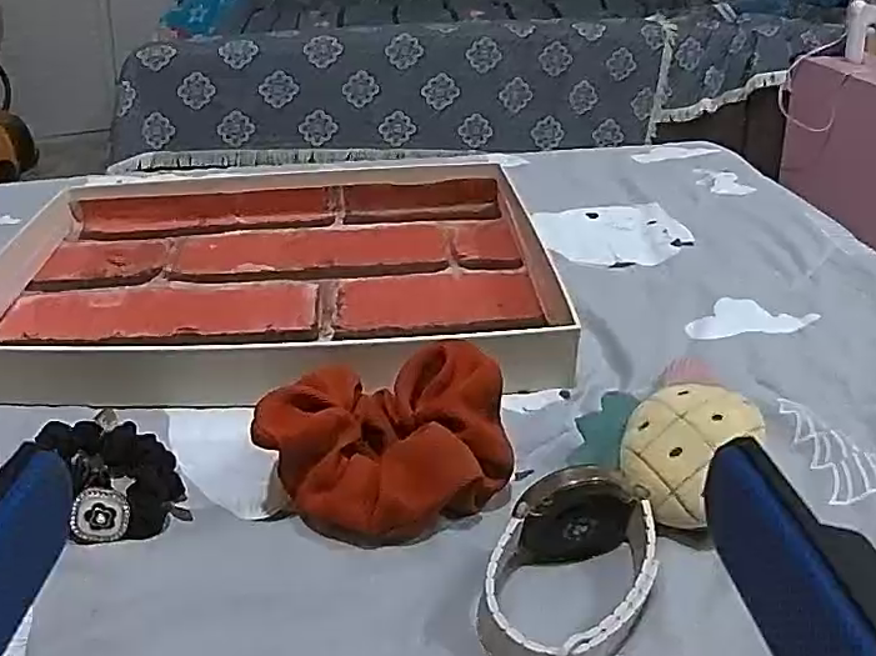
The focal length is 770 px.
<question>If the pineapple toy slid sideways at a constant speed, which way, left or right, would get it out of the photo later?</question>
<answer>left</answer>
<question>Does moving the white-strapped watch a short way to the right in the image take it farther from the orange scrunchie?</question>
<answer>yes</answer>
<question>If the photo were mistakenly rotated 180 degrees and then flipped top-to-bottom, which side of centre would the white-strapped watch be on, left or right?</question>
<answer>left</answer>
<question>Trimming one side off the image so that the pineapple toy stays in, which side goes, the right or left?</question>
<answer>left</answer>
